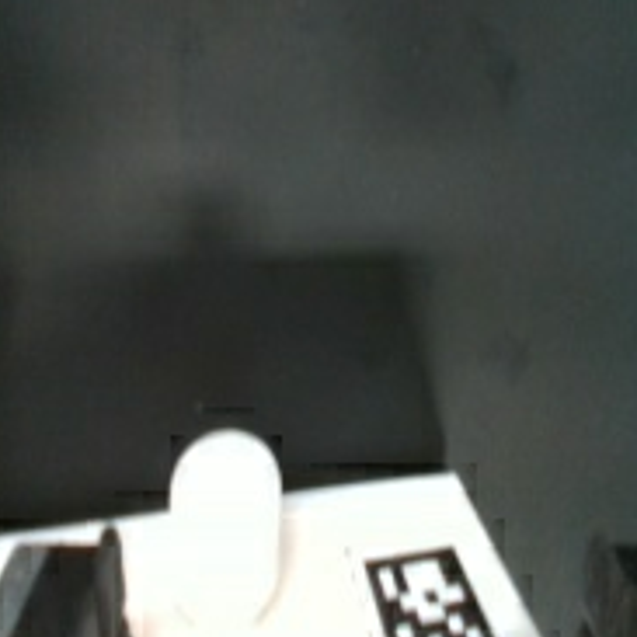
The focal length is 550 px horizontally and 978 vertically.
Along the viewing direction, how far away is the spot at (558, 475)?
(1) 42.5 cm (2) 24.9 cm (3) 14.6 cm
(3) 14.6 cm
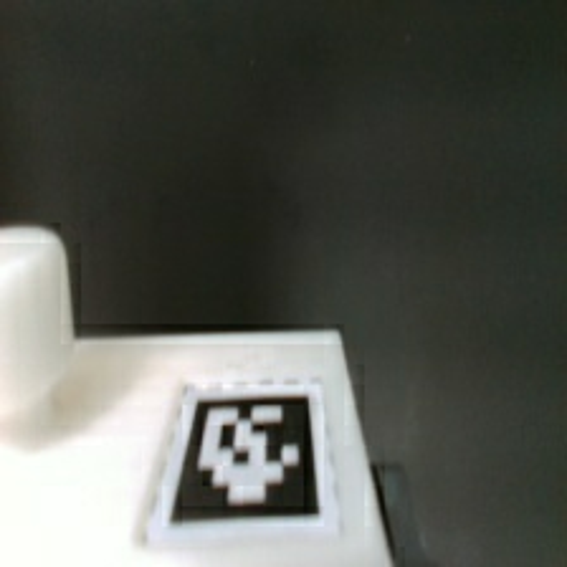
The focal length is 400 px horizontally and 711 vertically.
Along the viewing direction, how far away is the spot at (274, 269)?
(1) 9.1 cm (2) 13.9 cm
(2) 13.9 cm
